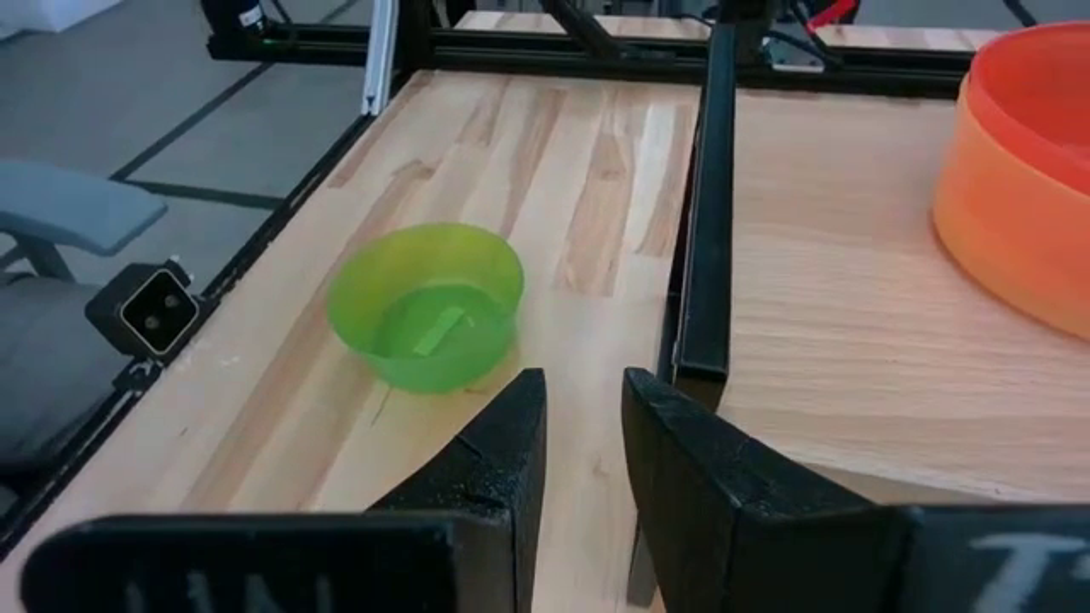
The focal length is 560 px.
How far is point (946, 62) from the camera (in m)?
0.581
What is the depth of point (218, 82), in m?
2.763
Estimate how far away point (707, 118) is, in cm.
19.4
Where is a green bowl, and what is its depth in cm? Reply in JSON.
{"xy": [426, 292], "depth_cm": 39.5}
